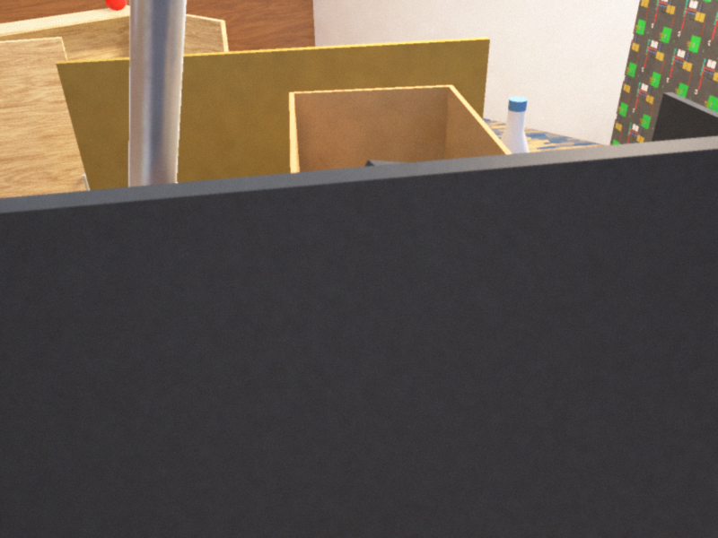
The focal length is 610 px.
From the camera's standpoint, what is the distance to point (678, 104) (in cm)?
127.4

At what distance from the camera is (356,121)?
1.142 m

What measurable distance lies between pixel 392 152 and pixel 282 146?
1.089 feet

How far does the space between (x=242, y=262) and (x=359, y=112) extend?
2.728ft

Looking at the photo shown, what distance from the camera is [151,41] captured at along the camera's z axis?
804 mm

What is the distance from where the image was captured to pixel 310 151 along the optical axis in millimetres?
1163

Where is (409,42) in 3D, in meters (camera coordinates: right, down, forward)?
(0.111, -0.497, 1.343)

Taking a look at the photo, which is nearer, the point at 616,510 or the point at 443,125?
the point at 616,510

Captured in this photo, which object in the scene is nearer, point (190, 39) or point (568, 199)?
point (568, 199)

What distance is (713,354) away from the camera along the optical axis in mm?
473

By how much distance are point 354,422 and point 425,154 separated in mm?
832

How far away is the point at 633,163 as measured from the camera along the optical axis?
37.0 centimetres

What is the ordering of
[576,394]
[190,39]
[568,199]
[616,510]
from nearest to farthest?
[568,199], [576,394], [616,510], [190,39]

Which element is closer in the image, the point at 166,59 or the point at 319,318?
the point at 319,318

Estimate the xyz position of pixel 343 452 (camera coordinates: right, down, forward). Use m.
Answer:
(-0.012, 0.136, 0.453)

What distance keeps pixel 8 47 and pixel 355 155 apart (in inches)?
40.50

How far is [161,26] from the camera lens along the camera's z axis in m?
0.796

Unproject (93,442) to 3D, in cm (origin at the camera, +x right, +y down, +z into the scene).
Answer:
(-17.5, 11.5, 40.5)

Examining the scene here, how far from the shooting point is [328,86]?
1.351m

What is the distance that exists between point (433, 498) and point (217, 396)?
210 mm

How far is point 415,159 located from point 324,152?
0.587 feet

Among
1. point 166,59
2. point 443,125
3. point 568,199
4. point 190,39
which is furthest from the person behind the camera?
point 190,39

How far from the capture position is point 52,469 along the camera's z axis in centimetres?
41.0
